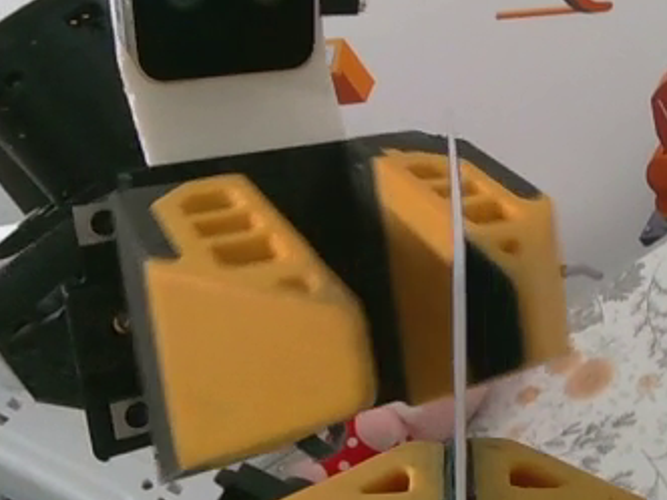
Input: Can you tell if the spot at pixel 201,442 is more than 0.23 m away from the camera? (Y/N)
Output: N
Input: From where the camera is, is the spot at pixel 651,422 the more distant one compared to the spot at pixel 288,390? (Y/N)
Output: Y
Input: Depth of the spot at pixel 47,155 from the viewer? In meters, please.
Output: Its depth is about 0.250 m.
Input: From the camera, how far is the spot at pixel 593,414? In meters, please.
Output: The spot at pixel 593,414 sits about 0.537 m away.
